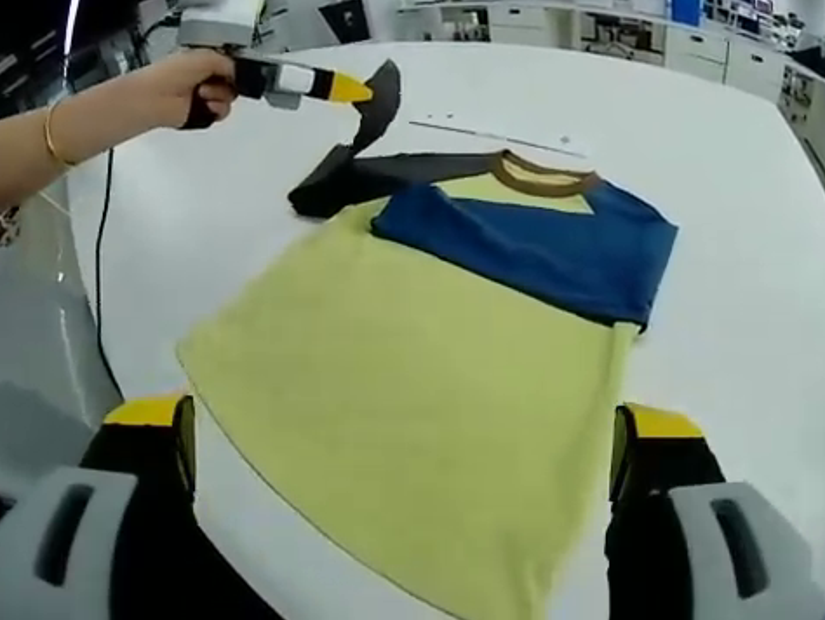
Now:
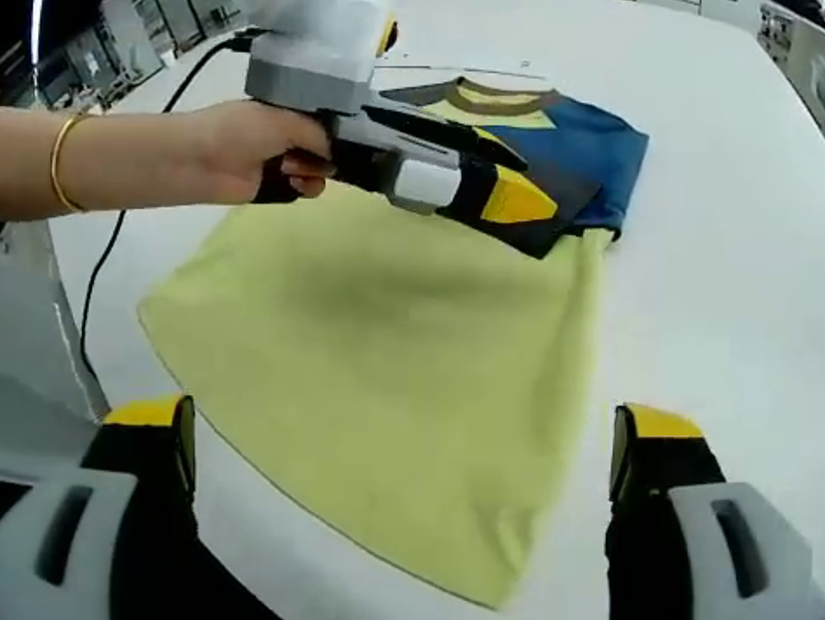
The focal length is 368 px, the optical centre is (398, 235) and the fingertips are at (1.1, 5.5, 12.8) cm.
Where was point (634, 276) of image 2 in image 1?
[657, 365]
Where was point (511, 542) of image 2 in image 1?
[530, 584]
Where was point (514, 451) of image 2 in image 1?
[539, 511]
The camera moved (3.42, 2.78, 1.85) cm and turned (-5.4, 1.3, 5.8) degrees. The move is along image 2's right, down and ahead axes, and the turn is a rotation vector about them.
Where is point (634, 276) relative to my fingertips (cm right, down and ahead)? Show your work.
Match in image 1: (657, 365)
Lens distortion: too large to triangulate
Estimated depth: about 20.7 cm
Right of the camera: about 15.7 cm
Down from the camera: about 2.7 cm
From the fingertips = (right, down, depth) - fingertips = (15.7, 2.7, 20.7) - (1.1, 5.5, 12.8) = (14.6, -2.8, 7.9) cm
Would closing now pinch that exact spot? no
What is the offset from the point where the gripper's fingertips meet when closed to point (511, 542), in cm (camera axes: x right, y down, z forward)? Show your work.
Match in image 1: (530, 584)
Lens distortion: too large to triangulate
Estimated depth: about 12.4 cm
Right of the camera: about 5.4 cm
Down from the camera: about 14.7 cm
From the fingertips = (right, down, depth) - fingertips = (5.4, 14.7, 12.4) - (1.1, 5.5, 12.8) = (4.3, 9.2, -0.4) cm
Would closing now pinch that exact spot? no
